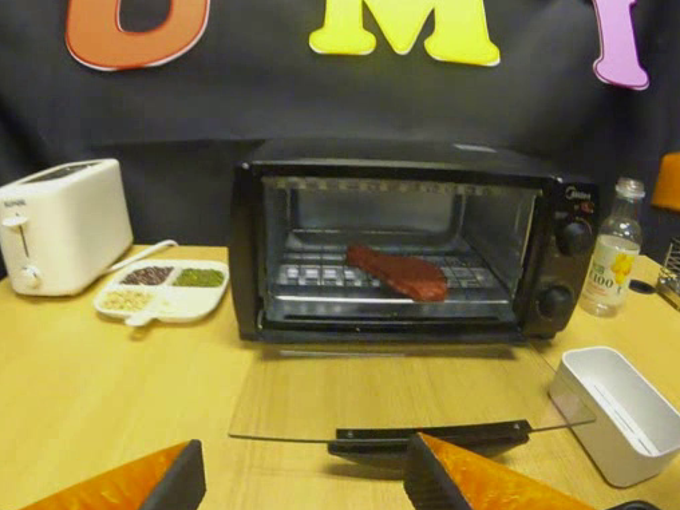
Do you see a bottle anywhere? -> yes
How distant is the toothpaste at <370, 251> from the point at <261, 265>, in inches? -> not found
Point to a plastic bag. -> not in the image
At which pixel can you see the black electric oven, and how far away, in inches? -> <396, 237>, 22.9in
Is a white toaster visible? -> yes
Where in the image can you see a handle? -> <477, 434>
